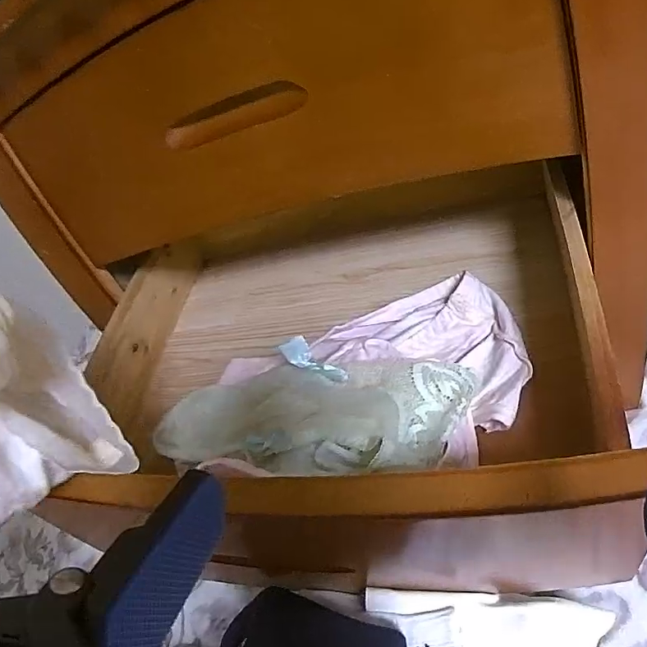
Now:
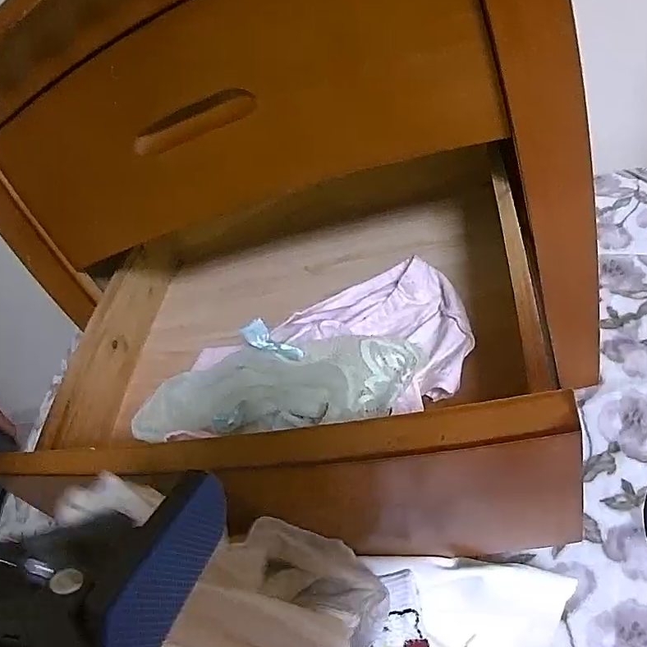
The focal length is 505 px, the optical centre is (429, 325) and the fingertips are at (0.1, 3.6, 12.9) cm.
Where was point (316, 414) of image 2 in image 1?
[365, 447]
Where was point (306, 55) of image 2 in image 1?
[366, 49]
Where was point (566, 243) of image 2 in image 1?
[629, 269]
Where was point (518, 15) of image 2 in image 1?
[603, 21]
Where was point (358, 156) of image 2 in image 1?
[416, 162]
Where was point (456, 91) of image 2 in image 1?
[527, 99]
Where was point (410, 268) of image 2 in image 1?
[461, 284]
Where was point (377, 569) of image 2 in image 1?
[418, 605]
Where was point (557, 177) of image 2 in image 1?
[630, 200]
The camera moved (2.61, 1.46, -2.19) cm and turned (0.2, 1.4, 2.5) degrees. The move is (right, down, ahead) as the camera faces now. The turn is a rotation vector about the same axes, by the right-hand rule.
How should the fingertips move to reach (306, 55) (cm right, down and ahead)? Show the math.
Same point in image 1: (366, 49)
Lens distortion: too large to triangulate
Estimated depth: about 25.2 cm
Right of the camera: about -7.0 cm
Down from the camera: about -15.4 cm
From the fingertips = (right, down, depth) - fingertips = (-7.0, -15.4, 25.2) - (0.1, 3.6, 12.9) = (-7.1, -19.0, 12.3) cm
Would closing now pinch that exact spot? no
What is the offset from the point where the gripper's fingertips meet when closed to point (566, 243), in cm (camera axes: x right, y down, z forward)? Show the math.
Same point in image 1: (629, 269)
Lens distortion: too large to triangulate
Estimated depth: about 34.7 cm
Right of the camera: about 9.7 cm
Down from the camera: about -5.8 cm
From the fingertips = (right, down, depth) - fingertips = (9.7, -5.8, 34.7) - (0.1, 3.6, 12.9) = (9.6, -9.4, 21.8) cm
Would closing now pinch that exact spot? no
